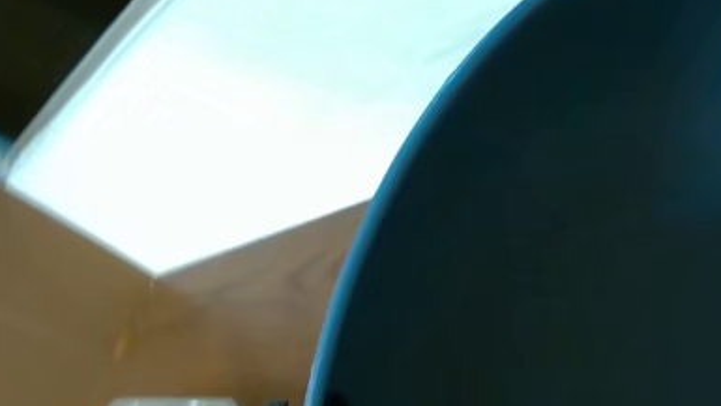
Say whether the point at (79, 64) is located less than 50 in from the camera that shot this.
Yes.
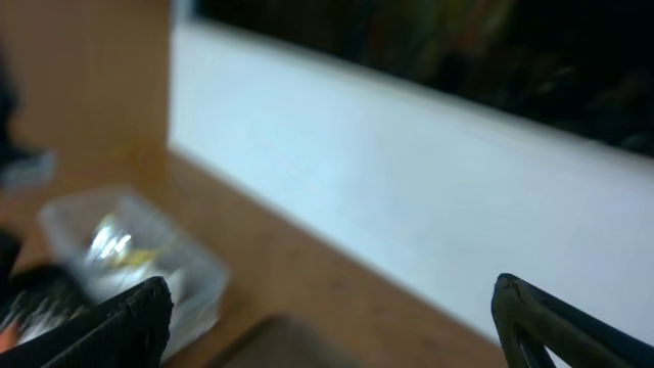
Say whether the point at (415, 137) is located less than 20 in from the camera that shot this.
No.
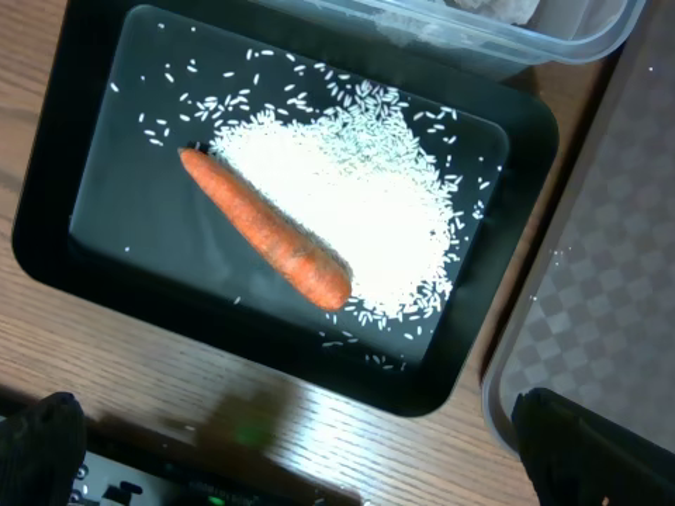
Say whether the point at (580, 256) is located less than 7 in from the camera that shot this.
No.
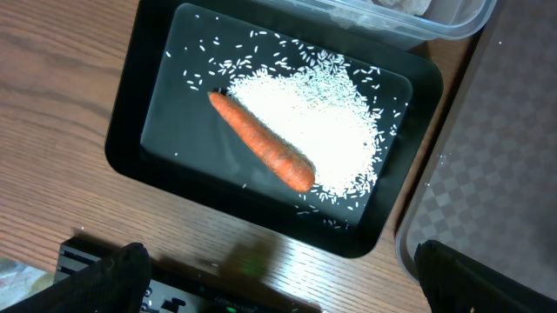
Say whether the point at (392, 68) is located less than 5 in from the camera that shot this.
No.
